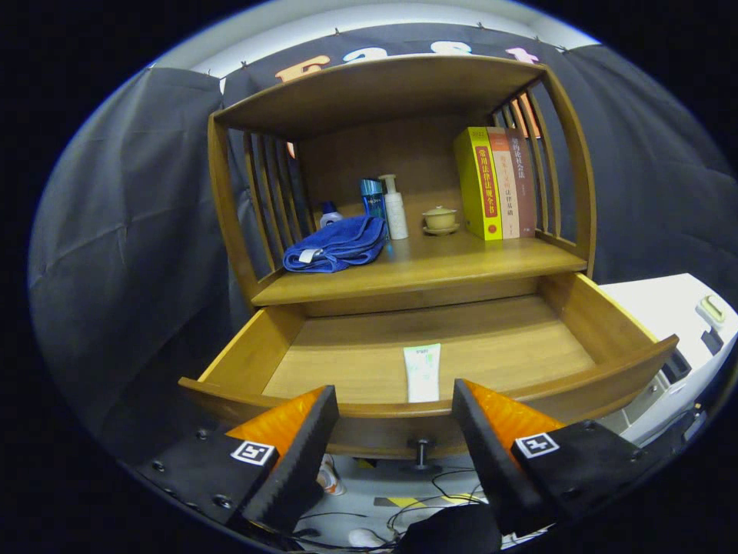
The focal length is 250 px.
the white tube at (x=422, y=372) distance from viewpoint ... 12.3 inches.
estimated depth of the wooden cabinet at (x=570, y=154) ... 9.4 inches.
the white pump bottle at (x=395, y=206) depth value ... 23.0 inches.
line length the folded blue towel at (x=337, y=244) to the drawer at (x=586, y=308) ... 16.8 inches.
